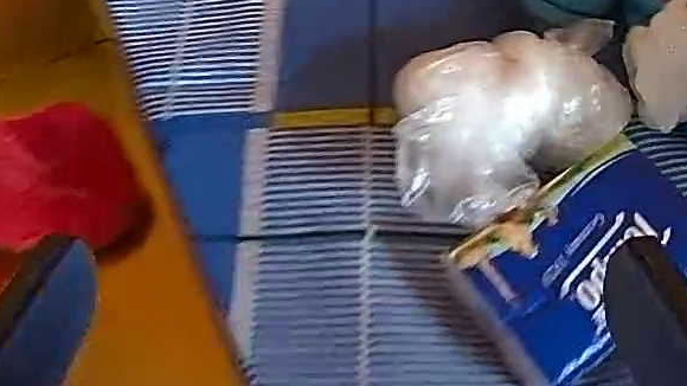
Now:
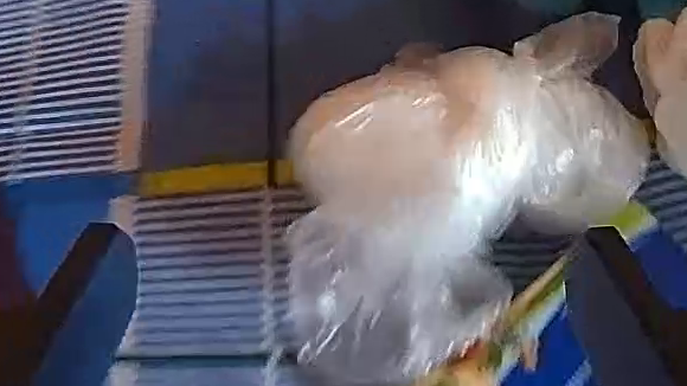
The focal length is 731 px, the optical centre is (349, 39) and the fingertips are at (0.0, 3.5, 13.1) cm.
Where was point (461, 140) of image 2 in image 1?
[508, 80]
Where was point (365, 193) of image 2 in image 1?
[447, 107]
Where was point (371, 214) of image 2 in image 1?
[450, 120]
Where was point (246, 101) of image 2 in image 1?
[354, 71]
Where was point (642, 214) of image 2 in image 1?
[625, 140]
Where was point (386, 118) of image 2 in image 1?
[462, 64]
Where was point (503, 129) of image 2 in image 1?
[536, 75]
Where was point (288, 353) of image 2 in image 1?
[380, 231]
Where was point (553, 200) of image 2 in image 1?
[568, 133]
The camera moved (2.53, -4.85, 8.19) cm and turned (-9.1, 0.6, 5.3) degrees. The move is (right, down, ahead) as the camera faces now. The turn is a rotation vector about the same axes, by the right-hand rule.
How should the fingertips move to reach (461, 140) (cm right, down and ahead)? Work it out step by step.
Same point in image 1: (508, 80)
Lens distortion: small
With the camera's turn undone = (508, 80) rotated by (9.1, -0.6, -5.3) degrees = (499, -51)
Disparity in y = -51 - 140 = -191 px
Pixels from centre = -51 - 39 = -90 px
Depth = (focal length * move down - pixels from centre * move ahead) / disparity = (731 * (-4.85) - (-90) * 8.19) / (-191) = (-3545.35 - (-737.1)) / (-191) = -2808.25 / (-191) = 14.7 cm
Right of the camera = (x - centre x) * depth / focal length = (461 - 349) * 14.7 / 731 = 2.3 cm
Down from the camera = (y - centre y) * depth / focal length = (140 - 39) * 14.7 / 731 = 2.0 cm
From the fingertips = (right, down, depth) - fingertips = (2.3, 2.0, 14.7) - (0.0, 3.5, 13.1) = (2.3, -1.5, 1.6) cm
Between the fingers? no
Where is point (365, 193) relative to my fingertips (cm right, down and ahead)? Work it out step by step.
Same point in image 1: (447, 107)
Lens distortion: small
With the camera's turn undone = (447, 107) rotated by (9.1, -0.6, -5.3) degrees = (440, -18)
Disparity in y = -18 - 193 = -211 px
Pixels from centre = -18 - 39 = -57 px
Depth = (focal length * move down - pixels from centre * move ahead) / disparity = (731 * (-4.85) - (-57) * 8.19) / (-211) = (-3545.35 - (-466.83)) / (-211) = -3078.52 / (-211) = 14.6 cm
Right of the camera = (x - centre x) * depth / focal length = (365 - 349) * 14.6 / 731 = 0.3 cm
Down from the camera = (y - centre y) * depth / focal length = (193 - 39) * 14.6 / 731 = 3.1 cm
From the fingertips = (right, down, depth) - fingertips = (0.3, 3.1, 14.6) - (0.0, 3.5, 13.1) = (0.3, -0.4, 1.5) cm
Between the fingers? no
